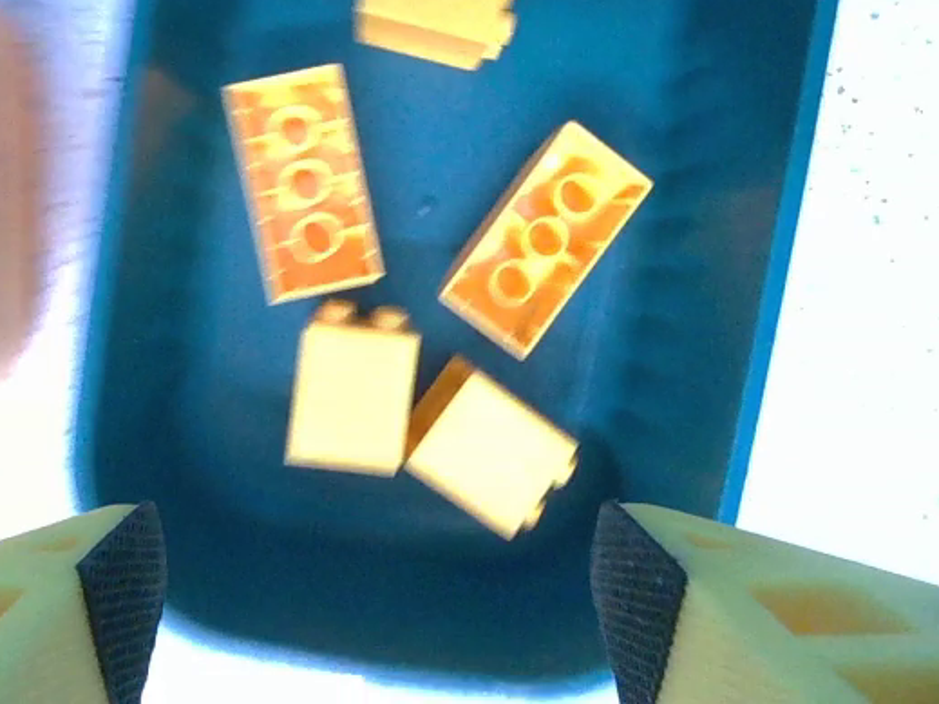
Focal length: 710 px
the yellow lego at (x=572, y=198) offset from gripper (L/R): right: 0.06m
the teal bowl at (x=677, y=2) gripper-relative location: right: 0.10m, then up: 0.05m, then forward: 0.17m
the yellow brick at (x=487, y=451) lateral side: right
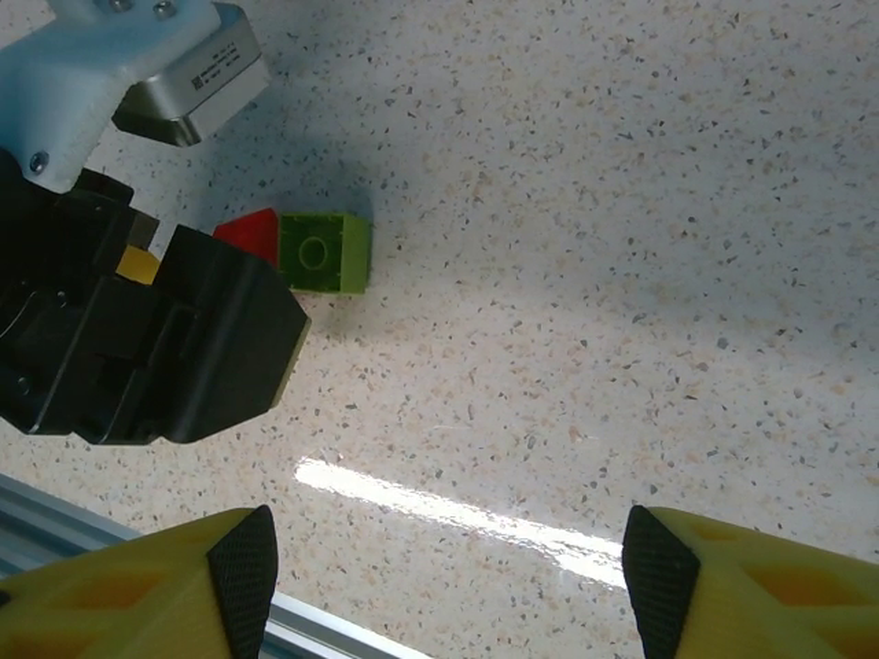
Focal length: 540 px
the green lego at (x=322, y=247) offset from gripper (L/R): left: 0.05m
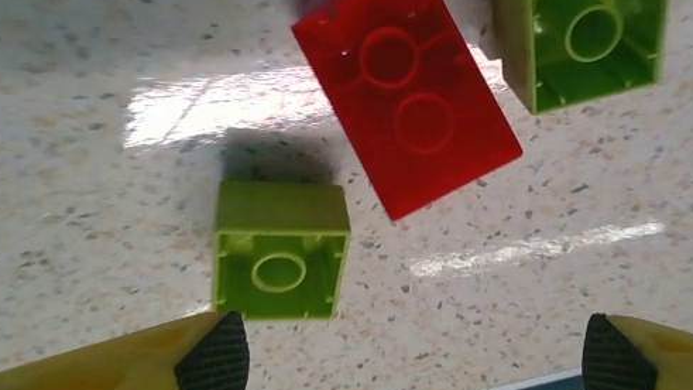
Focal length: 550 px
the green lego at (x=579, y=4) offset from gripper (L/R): right: 0.03m
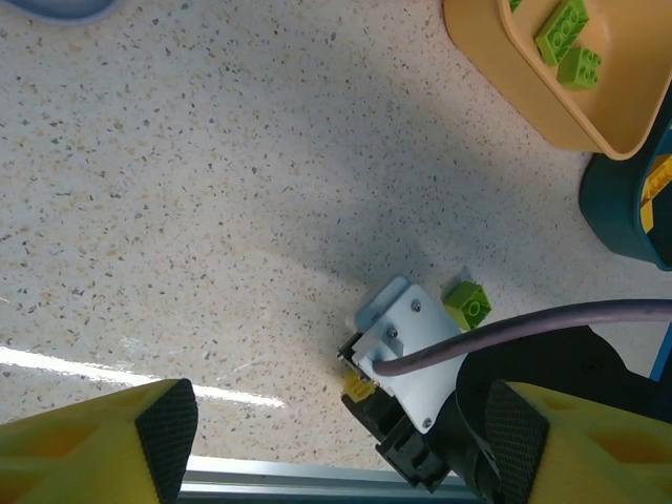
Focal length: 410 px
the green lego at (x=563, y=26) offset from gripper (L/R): right: 0.20m
